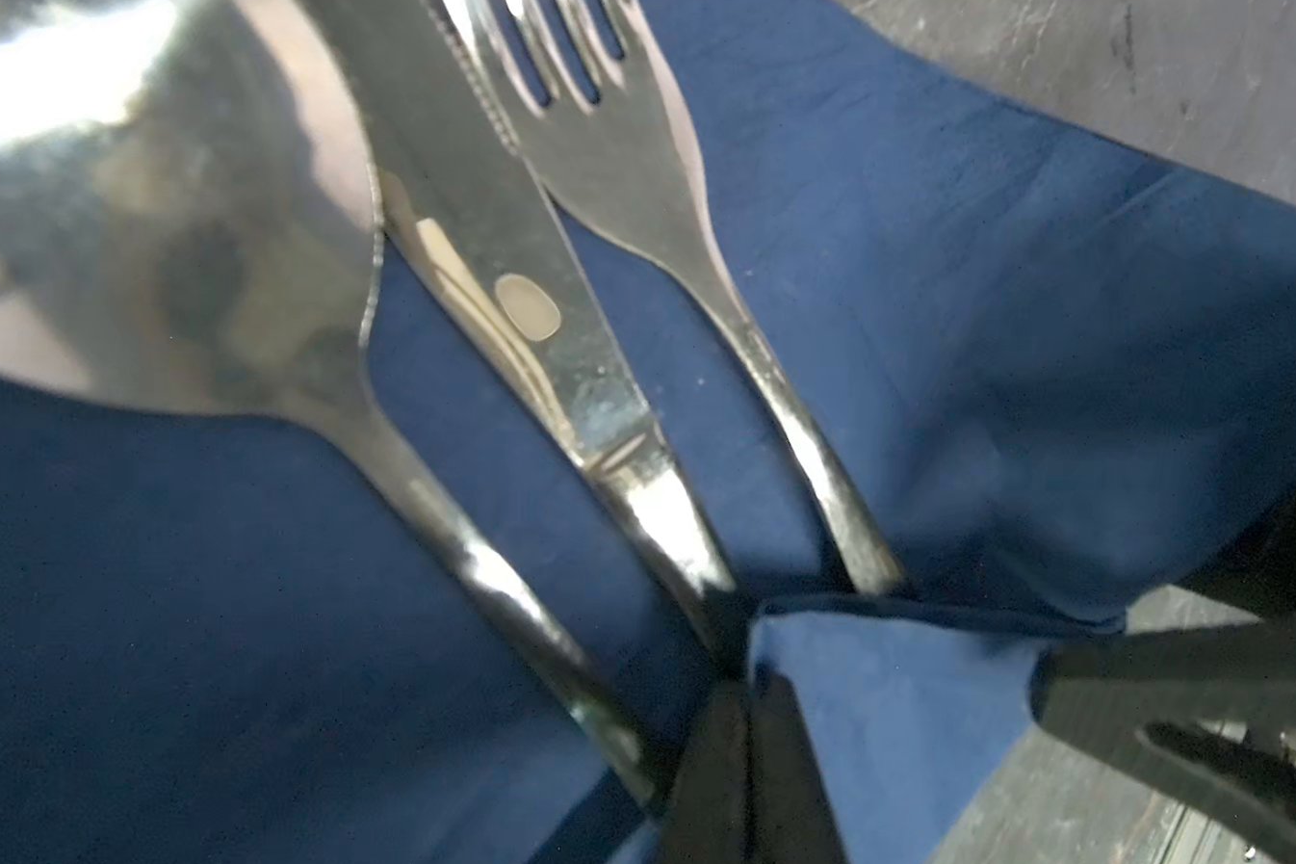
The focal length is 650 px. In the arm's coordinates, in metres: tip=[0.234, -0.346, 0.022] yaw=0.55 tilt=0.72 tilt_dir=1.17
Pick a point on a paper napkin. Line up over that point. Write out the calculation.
Paper napkin: pixel (950, 261)
Where the gripper would land: (707, 705)
Gap right in the picture ≈ 0.051 m
Gap up in the picture ≈ 0.065 m
Picture right, in the arm's axes = (cos(yaw), sin(yaw)) = (cos(0.55), sin(0.55)) = (0.853, 0.523)
Picture up, in the arm's axes = (-sin(yaw), cos(yaw)) = (-0.523, 0.853)
Move = gap right × picture right + gap up × picture up = 0.051 × (0.853, 0.523) + 0.065 × (-0.523, 0.853) = (0.010, 0.082) m
Goal = tip + move = (0.234, -0.346) + (0.010, 0.082) = (0.244, -0.264) m
Length of the move = √(0.010² + 0.082²) = 0.083 m
Lined up before moving (within 0.02 m)? 0.083 ≥ 0.02, so no
